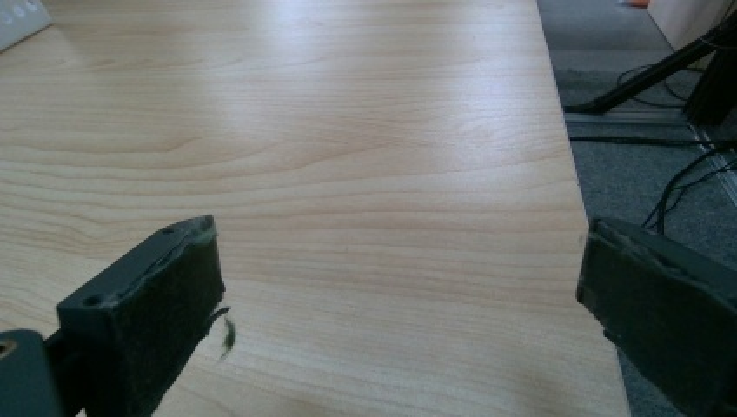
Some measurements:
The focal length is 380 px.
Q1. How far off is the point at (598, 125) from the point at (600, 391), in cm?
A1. It comes to 124.4 cm.

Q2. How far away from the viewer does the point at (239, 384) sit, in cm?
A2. It's roughly 11.8 cm from the lens.

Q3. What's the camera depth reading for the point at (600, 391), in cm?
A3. I'd say 10.7 cm.

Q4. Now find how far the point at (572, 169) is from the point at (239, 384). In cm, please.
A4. Straight line: 16.0 cm.

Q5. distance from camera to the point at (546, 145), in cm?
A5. Depth: 18.3 cm.

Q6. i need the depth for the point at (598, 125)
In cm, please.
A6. 113.5 cm, roughly.

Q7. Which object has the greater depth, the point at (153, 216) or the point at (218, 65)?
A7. The point at (218, 65) is deeper.

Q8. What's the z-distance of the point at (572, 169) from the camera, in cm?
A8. Maybe 17.0 cm.

